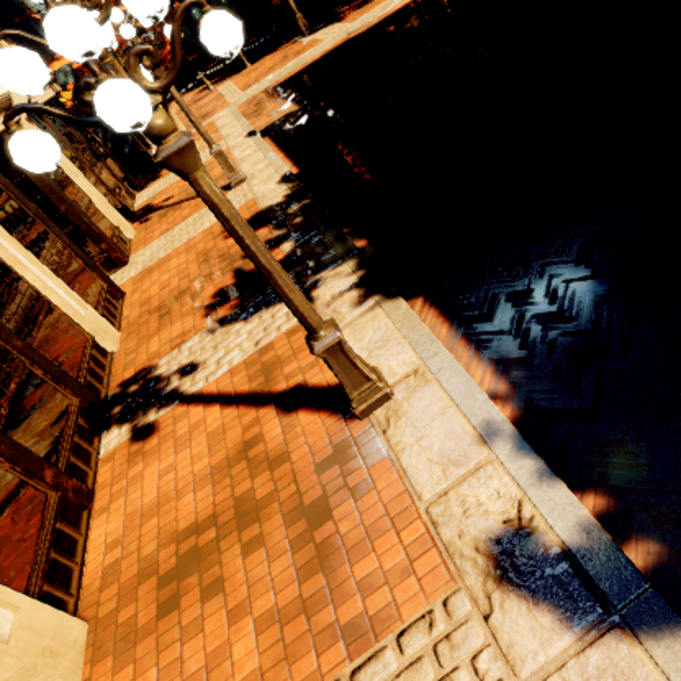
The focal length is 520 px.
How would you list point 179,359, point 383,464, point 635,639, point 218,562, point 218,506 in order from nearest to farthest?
point 635,639, point 383,464, point 218,562, point 218,506, point 179,359

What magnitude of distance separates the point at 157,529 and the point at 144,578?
449mm

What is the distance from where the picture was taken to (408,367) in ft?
15.7

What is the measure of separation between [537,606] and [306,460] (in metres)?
2.31

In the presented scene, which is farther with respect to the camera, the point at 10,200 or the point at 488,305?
the point at 10,200

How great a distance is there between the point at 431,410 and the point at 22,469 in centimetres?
390

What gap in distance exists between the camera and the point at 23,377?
6.40 m

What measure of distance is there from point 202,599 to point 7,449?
8.14 feet

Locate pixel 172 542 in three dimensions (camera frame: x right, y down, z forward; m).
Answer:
(-1.42, 1.74, 4.93)

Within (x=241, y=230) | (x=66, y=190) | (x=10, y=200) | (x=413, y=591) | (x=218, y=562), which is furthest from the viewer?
(x=66, y=190)

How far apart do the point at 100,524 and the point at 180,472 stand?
93cm

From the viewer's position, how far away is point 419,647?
10.3 ft

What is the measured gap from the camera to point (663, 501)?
3.00m

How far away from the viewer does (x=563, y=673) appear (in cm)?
264

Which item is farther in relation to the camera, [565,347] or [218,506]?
[218,506]

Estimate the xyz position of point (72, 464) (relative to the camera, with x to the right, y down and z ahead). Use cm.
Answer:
(-281, 130, 616)

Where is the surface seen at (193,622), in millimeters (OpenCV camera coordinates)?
(-1044, 2076, 4206)

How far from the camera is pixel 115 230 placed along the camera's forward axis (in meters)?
12.2

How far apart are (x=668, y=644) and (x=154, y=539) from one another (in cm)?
417

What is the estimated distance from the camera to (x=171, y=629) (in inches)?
169

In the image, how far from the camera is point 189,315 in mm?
8122

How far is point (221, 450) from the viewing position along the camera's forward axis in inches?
214
